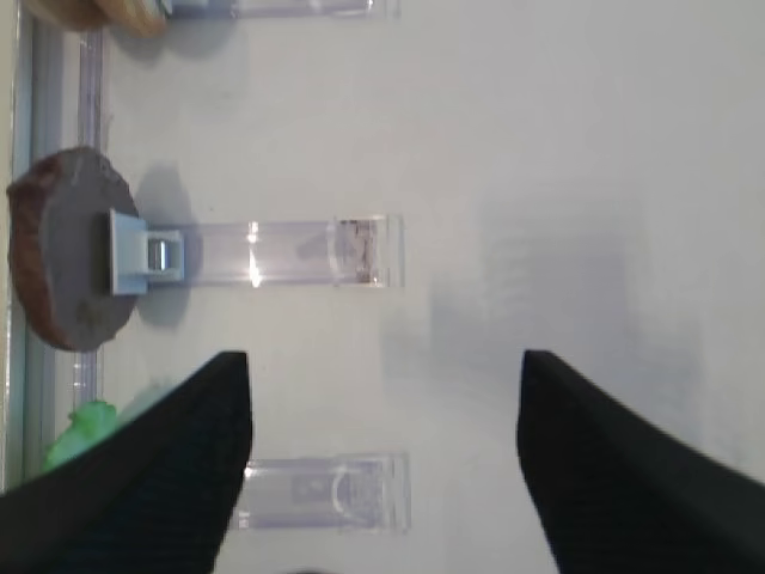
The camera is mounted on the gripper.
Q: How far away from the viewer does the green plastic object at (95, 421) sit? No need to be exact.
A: Around 27 cm.
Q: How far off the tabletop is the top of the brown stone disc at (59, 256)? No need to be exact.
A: Around 9 cm.
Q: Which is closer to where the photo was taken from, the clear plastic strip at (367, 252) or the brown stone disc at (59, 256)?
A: The brown stone disc.
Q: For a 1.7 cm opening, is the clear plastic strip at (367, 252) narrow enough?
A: No.
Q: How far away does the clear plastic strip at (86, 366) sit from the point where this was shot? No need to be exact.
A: Around 32 cm.
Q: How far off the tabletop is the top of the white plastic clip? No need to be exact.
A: Around 5 cm.
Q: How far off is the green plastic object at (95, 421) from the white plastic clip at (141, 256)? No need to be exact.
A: Around 8 cm.
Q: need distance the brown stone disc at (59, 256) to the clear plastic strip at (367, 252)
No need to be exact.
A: Around 15 cm.
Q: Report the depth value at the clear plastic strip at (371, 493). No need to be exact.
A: Around 31 cm.
